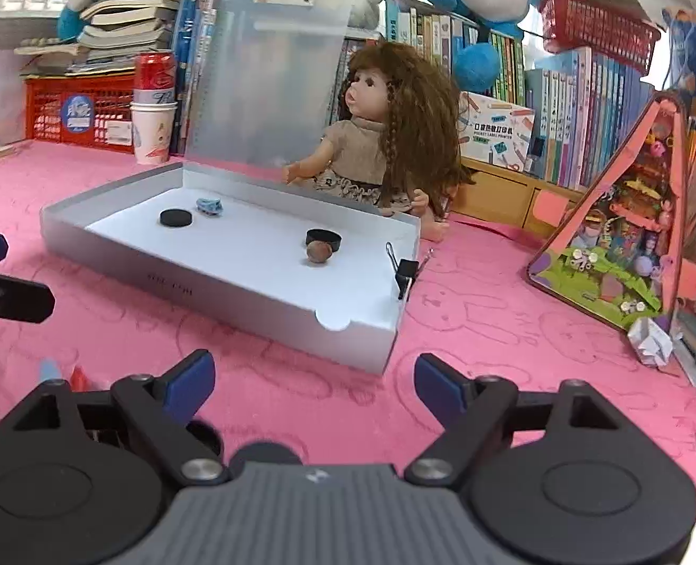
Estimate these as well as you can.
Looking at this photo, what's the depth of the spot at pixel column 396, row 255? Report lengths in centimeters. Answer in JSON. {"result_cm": 39}
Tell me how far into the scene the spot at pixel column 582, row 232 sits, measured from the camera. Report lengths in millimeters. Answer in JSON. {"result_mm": 361}
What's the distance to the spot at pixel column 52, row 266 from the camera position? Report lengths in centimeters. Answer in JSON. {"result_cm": 25}
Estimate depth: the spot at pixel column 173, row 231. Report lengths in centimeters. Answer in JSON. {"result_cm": 35}
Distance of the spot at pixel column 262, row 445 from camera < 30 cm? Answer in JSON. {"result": true}
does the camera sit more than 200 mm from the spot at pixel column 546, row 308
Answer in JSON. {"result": true}
